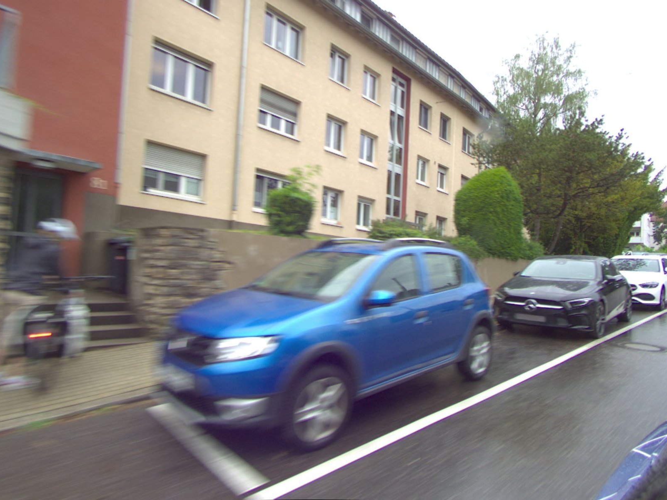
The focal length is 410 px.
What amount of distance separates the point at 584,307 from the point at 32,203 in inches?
411

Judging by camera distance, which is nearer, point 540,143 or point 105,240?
point 105,240

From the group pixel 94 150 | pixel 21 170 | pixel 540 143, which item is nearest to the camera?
pixel 21 170

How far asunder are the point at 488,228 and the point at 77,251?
10.5 m

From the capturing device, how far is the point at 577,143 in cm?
1515

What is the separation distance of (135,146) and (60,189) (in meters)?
2.80

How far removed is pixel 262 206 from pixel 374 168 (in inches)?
453

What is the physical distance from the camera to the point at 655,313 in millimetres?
11038

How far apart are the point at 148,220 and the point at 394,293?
8671 millimetres

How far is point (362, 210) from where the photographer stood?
18097 millimetres

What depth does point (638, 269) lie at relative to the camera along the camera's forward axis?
12143 millimetres

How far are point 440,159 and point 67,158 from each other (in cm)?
1877

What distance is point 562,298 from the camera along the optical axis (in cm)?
731

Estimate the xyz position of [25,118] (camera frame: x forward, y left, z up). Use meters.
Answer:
(4.61, 3.57, 1.47)

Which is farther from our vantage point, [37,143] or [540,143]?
[540,143]

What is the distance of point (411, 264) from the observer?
4370 mm

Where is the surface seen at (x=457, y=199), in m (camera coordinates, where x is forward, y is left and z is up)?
(12.98, -3.82, 1.49)

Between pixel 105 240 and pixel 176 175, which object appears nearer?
pixel 105 240

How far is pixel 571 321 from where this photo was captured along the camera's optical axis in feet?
23.8

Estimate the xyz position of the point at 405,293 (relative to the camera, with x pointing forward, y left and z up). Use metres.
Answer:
(4.31, -0.74, -0.43)

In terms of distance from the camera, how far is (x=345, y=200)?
668 inches

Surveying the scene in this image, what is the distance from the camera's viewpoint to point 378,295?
459 centimetres

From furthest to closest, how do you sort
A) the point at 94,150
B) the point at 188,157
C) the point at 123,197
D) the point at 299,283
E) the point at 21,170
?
the point at 188,157 → the point at 123,197 → the point at 94,150 → the point at 21,170 → the point at 299,283
